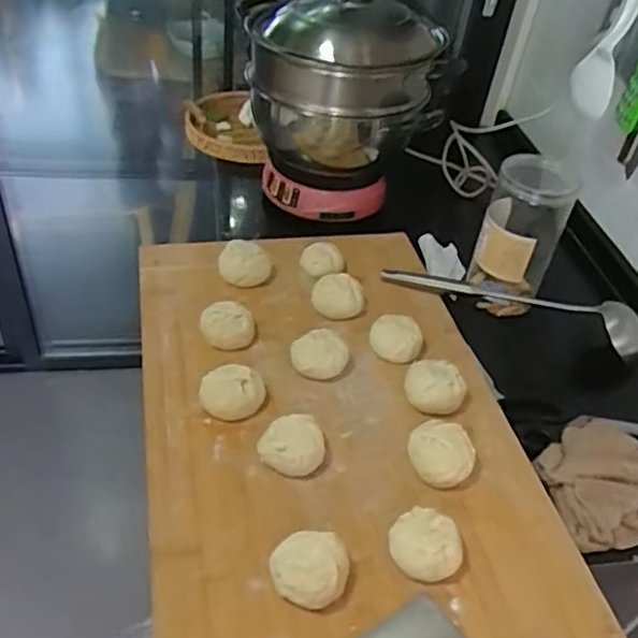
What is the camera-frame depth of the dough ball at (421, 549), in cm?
58.3
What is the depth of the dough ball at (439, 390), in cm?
72.5
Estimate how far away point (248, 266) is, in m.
0.851
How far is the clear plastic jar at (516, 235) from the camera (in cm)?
85.9
